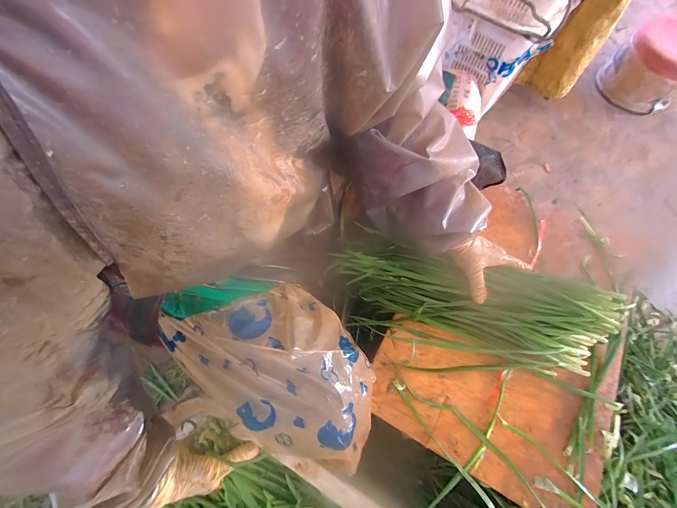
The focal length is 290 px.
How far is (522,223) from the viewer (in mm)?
595

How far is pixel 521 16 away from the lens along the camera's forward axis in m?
0.712

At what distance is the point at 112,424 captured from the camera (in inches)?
11.84

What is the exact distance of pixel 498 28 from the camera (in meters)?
0.767

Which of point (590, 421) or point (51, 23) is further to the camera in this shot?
point (590, 421)

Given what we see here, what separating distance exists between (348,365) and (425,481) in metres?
0.412

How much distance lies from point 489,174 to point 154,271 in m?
0.509

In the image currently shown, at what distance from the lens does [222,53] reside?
0.161 m

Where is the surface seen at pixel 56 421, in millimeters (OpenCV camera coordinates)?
(-220, 131, 228)

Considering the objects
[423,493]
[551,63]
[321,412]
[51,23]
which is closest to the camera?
[51,23]

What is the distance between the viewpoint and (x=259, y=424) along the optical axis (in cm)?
34.6

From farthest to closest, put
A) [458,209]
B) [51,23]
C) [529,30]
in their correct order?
[529,30]
[458,209]
[51,23]

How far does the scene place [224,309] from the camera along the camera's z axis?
34.7 centimetres

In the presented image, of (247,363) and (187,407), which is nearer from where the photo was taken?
(247,363)

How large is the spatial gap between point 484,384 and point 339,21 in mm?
519

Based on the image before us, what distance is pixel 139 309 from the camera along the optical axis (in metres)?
0.350

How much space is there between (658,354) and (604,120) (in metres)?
0.975

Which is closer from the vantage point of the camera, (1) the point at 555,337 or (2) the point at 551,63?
(1) the point at 555,337

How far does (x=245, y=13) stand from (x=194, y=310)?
30.2 centimetres

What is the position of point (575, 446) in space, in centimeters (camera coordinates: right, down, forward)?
(36.1, 29.4, 44.5)

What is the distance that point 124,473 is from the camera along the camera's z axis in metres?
0.298

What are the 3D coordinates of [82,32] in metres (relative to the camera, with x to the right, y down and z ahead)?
(-0.097, -0.084, 0.110)

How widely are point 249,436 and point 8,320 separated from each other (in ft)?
1.052
